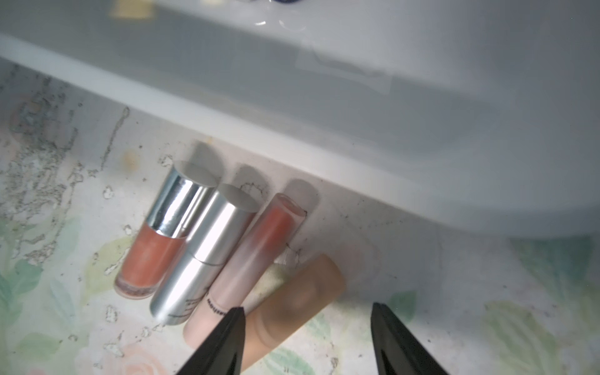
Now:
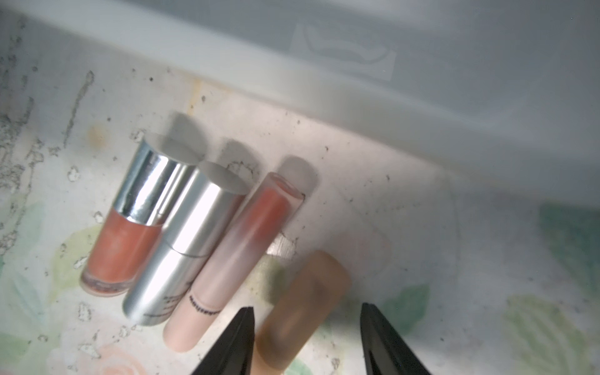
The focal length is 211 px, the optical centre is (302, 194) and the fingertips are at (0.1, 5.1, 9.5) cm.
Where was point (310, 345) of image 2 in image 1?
[311, 345]
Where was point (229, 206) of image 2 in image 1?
[242, 222]
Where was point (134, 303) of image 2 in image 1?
[160, 305]
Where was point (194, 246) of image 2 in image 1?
[212, 255]
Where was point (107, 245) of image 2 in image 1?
[139, 254]
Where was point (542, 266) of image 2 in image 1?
[514, 276]
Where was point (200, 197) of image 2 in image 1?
[219, 214]
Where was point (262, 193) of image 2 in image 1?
[270, 211]
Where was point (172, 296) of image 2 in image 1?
[192, 299]
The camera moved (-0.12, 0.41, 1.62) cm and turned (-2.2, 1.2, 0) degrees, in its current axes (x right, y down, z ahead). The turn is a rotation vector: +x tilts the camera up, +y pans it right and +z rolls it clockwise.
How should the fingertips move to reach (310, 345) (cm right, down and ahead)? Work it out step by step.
Same point in image 1: (311, 345)
Lens distortion: small, but non-square pixels can throw off triangulation
Depth ≈ 11.0 cm
Right of the camera ≈ 0.4 cm
Down from the camera ≈ 7.4 cm
Offset = (right, down, depth) - fingertips = (0.4, 7.4, 11.0) - (0.1, 5.1, 9.5) = (0.3, 2.3, 1.5) cm
If I closed now, would that point be between the fingertips? no
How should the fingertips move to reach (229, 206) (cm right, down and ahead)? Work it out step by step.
Same point in image 1: (242, 222)
Lens distortion: small
With the camera's turn undone = (242, 222) rotated by (2.2, -1.2, 0) degrees = (237, 214)
Shift in x = 237 - 229 = 8 px, too small to triangulate
Depth ≈ 8.5 cm
Right of the camera = (x - centre x) * depth / focal length = (229 - 302) * 8.5 / 211 = -2.9 cm
Down from the camera = (y - centre y) * depth / focal length = (206 - 194) * 8.5 / 211 = 0.5 cm
Offset = (right, down, depth) - fingertips = (-2.9, 0.5, 8.5) - (0.1, 5.1, 9.5) = (-3.0, -4.6, -1.0) cm
If I closed now, would that point be between the fingertips? no
